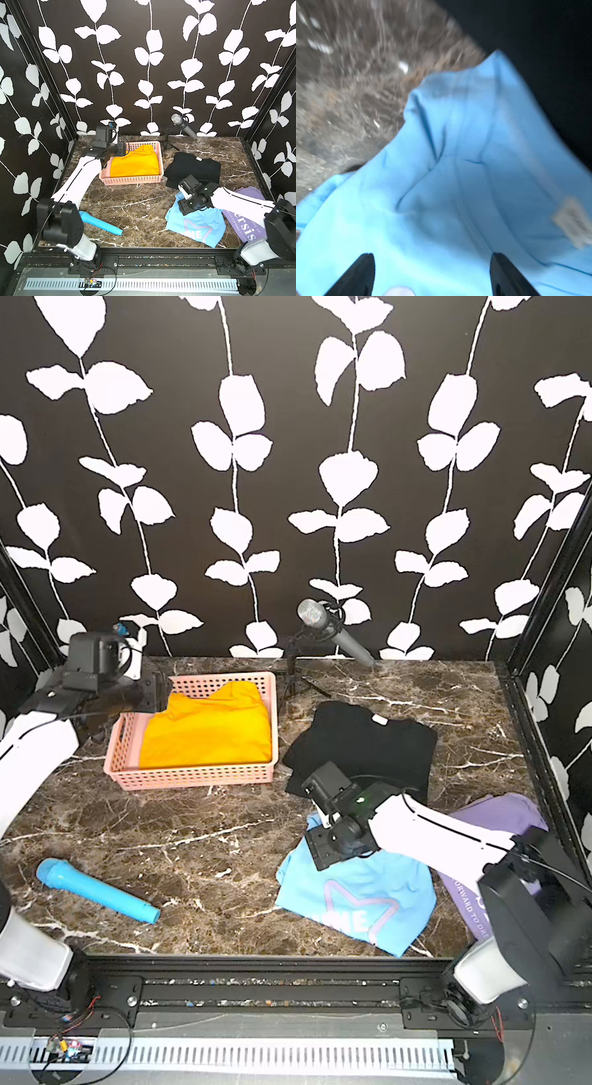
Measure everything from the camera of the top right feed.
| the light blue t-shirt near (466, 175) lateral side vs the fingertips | right |
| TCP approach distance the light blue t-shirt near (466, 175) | 0.04 metres |
